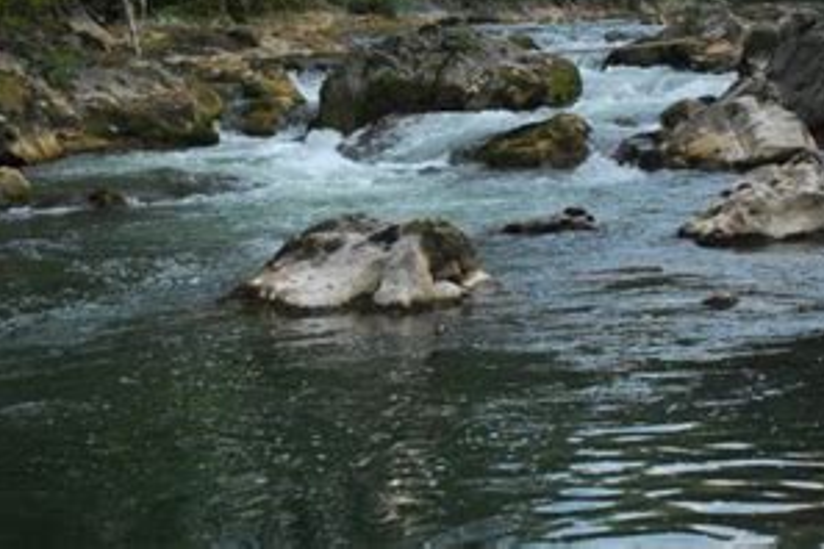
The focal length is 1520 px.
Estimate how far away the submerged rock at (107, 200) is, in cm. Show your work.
Opposite edges: (86, 198), (127, 199)
True size: about 39.2 cm
Size in the image = sqrt((127 - 86)^2 + (199 - 198)^2) = 41 px
Distance = focal length * true size / size in the image = 1520 * 39.2 / 41 = 1453.3 cm
